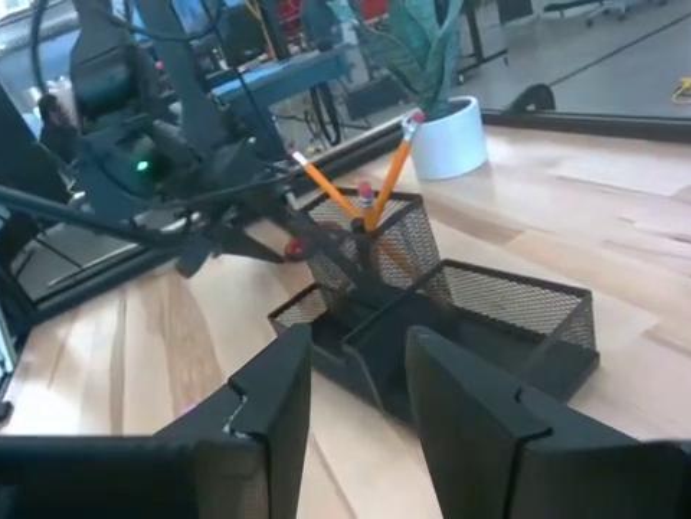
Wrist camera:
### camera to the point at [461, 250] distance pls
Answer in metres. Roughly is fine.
About 0.44 m.

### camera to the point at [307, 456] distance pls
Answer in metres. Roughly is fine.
About 0.29 m.

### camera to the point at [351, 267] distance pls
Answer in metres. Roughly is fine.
About 0.34 m.

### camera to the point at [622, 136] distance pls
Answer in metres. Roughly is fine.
About 0.53 m.

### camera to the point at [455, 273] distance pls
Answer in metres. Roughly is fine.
About 0.34 m.

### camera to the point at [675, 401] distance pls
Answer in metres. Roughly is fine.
About 0.25 m.

